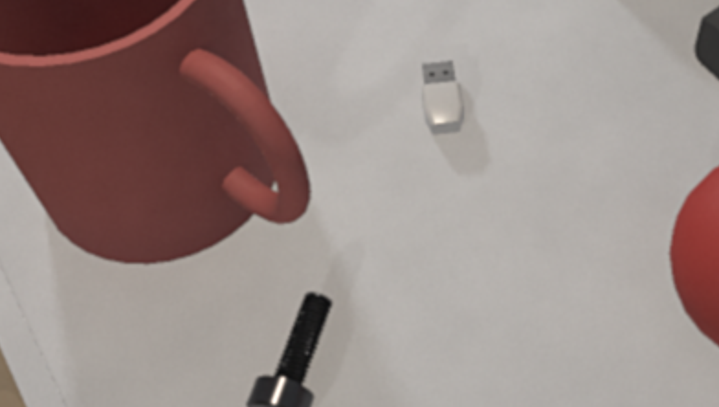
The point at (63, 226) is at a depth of 38cm.
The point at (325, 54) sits 42cm from the camera.
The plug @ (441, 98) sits 40cm from the camera.
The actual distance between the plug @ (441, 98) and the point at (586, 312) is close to 10cm.
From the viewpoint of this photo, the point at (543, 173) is 39cm away.
